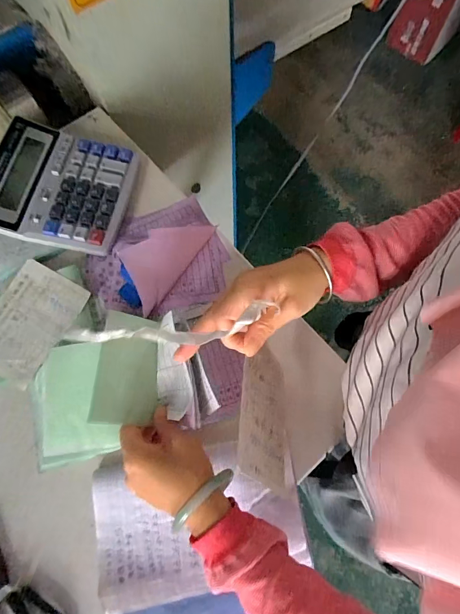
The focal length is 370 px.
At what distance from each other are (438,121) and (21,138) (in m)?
1.77

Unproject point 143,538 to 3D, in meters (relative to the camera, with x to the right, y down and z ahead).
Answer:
(-0.087, 0.235, 0.368)

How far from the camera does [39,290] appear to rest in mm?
447

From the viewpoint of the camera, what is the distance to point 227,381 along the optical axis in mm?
416

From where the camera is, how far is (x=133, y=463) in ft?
1.03

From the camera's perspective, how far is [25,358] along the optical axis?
1.398 ft

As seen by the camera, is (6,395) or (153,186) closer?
(6,395)

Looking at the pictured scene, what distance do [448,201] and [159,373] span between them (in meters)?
0.33

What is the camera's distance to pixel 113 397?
34.6cm

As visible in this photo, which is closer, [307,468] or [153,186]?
[307,468]

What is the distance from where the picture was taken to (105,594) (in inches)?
13.89

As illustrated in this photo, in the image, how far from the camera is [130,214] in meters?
0.48

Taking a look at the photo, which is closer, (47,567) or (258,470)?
(258,470)

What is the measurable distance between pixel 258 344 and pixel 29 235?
31.6 cm

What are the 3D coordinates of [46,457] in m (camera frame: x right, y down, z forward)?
(-0.192, 0.159, 0.389)

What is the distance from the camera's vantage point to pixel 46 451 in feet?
1.28

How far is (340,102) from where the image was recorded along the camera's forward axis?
1647mm

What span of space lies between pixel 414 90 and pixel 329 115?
444 millimetres

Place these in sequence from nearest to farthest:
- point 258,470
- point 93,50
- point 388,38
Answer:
point 258,470 < point 93,50 < point 388,38

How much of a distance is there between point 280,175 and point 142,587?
1593 mm

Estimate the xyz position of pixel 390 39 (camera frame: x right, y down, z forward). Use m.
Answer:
(0.748, -1.228, 1.712)

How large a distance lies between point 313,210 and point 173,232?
125.4 cm

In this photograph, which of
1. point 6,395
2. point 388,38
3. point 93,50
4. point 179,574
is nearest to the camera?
point 179,574
